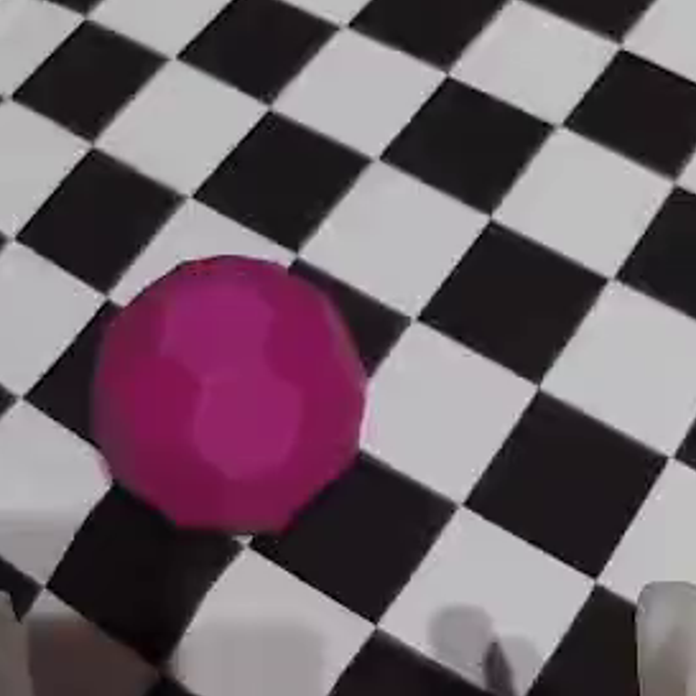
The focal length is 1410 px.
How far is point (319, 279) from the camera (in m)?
0.198
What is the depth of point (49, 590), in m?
0.174
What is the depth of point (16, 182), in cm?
20.4
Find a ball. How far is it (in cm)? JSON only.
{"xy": [230, 393], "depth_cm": 15.5}
